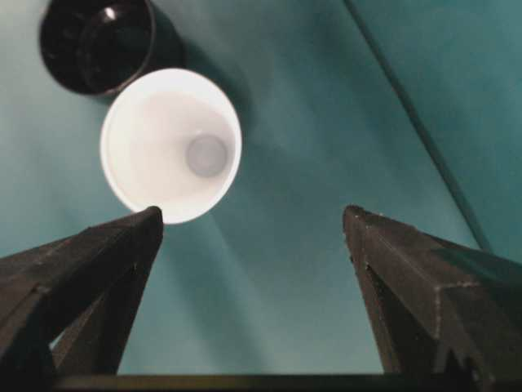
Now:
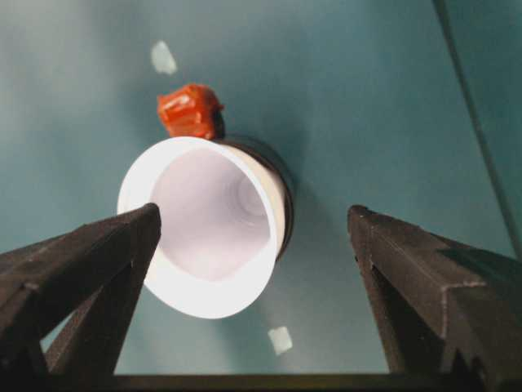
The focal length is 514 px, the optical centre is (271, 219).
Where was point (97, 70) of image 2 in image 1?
out of view
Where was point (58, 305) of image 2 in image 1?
on the gripper
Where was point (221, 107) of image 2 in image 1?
out of view
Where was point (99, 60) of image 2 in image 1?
out of view
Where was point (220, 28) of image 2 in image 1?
out of view
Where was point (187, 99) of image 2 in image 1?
out of view
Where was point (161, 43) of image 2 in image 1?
out of view
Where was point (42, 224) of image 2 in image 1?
out of view
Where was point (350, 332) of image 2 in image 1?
[253, 173]
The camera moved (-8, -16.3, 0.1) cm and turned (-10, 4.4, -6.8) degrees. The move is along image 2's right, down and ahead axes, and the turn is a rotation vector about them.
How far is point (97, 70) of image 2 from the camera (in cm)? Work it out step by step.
In image 1: out of view, so can't triangulate
Estimated depth ≈ 30.4 cm
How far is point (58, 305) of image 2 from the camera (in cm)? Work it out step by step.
In image 1: it moves with the camera, so can't triangulate
Estimated depth ≈ 7.1 cm
